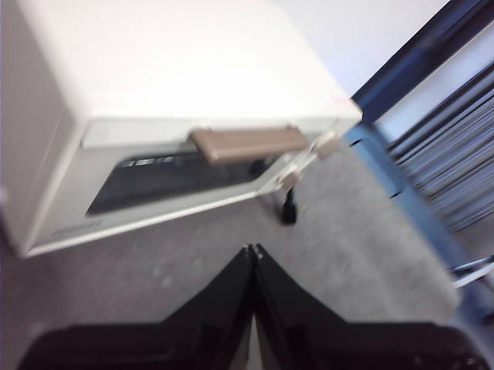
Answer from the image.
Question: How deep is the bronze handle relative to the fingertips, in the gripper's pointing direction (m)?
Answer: About 0.171 m along the axis.

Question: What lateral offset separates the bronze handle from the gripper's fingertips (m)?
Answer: Close to 0.005 m to the left.

